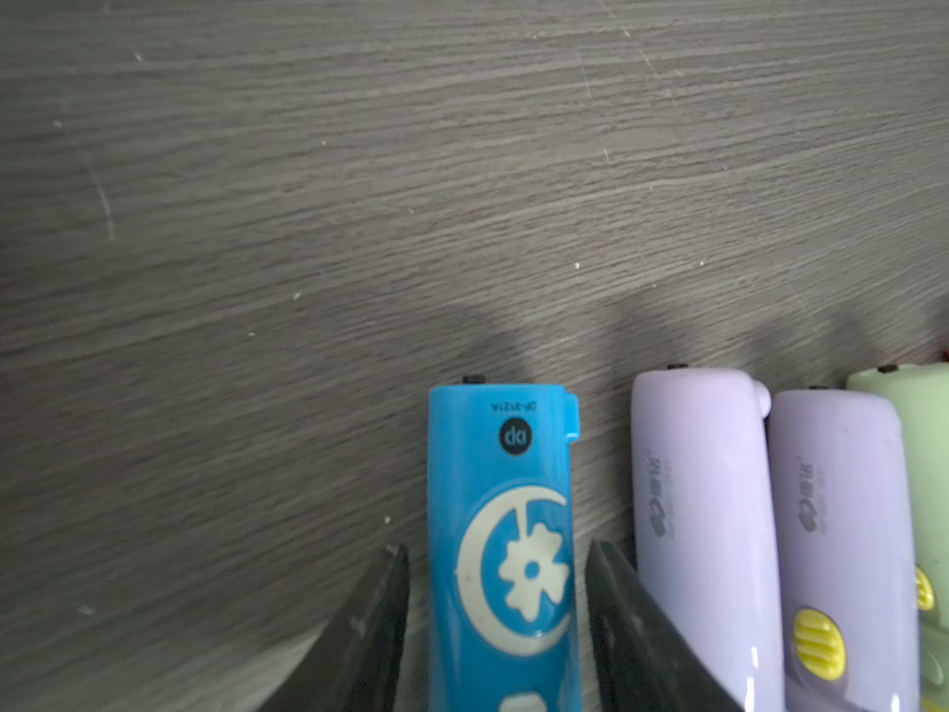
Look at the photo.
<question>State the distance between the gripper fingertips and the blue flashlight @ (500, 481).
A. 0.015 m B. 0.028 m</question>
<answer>B</answer>
